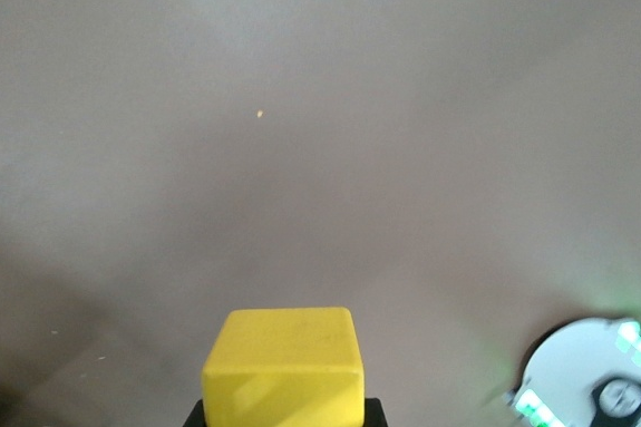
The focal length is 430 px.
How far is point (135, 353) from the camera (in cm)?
47.7
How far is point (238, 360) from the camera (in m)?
0.133
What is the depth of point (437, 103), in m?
0.411
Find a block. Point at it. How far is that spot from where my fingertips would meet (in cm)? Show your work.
Where the fingertips would meet: at (288, 419), depth ≈ 16.4 cm
Block: at (284, 404), depth ≈ 13.2 cm
Ahead = object depth - fingertip depth = 13.2 - 16.4 = -3.2 cm
Right of the fingertips ≈ 0.1 cm
Down from the fingertips ≈ -1.7 cm
Straight-line distance = √(ahead² + right² + down²) = √((-3.2)² + 0.1² + (-1.7)²) = 3.6 cm
